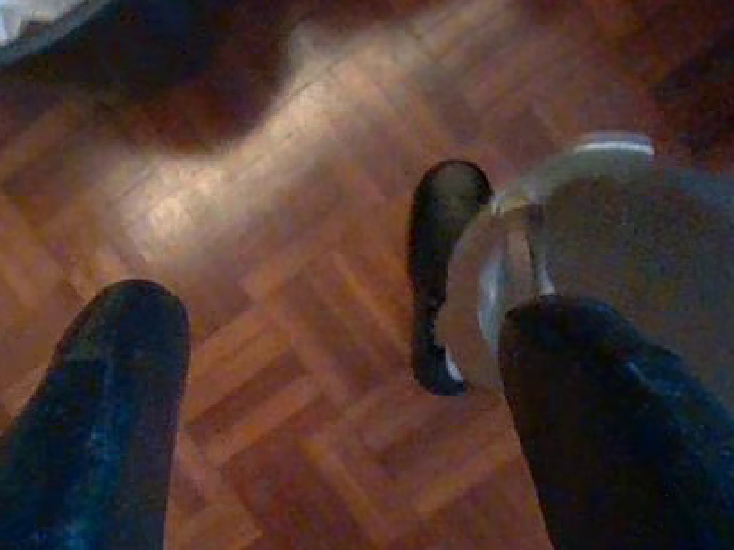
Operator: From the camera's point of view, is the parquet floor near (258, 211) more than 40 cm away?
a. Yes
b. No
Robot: a
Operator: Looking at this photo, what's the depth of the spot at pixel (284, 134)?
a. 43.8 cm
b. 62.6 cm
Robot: b
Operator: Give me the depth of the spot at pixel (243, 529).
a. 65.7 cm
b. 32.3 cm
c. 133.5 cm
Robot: a
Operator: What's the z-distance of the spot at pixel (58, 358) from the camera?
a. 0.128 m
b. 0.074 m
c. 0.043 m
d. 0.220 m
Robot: b
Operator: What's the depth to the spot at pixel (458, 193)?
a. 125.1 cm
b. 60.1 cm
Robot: b
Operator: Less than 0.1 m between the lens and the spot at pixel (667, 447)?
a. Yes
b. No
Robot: a
